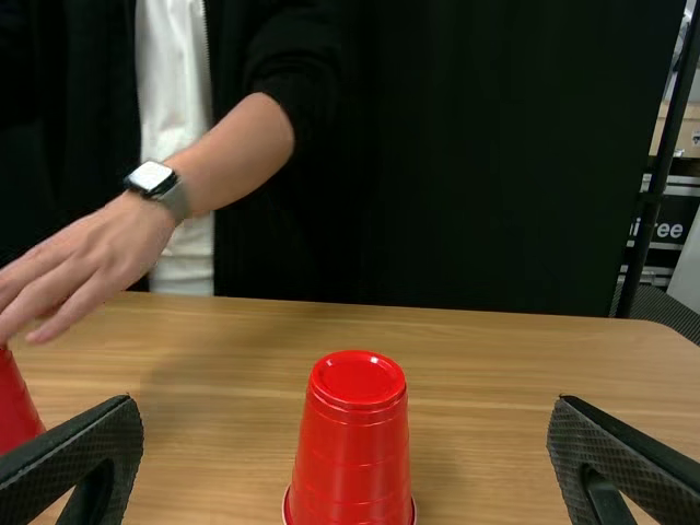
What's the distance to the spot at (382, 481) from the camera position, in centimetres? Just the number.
24.0

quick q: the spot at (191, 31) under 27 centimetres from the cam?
no

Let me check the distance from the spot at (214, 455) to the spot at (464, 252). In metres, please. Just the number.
0.662

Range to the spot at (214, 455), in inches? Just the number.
13.9

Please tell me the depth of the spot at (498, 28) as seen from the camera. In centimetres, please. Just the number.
75.1

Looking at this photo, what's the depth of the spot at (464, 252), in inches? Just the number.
34.6

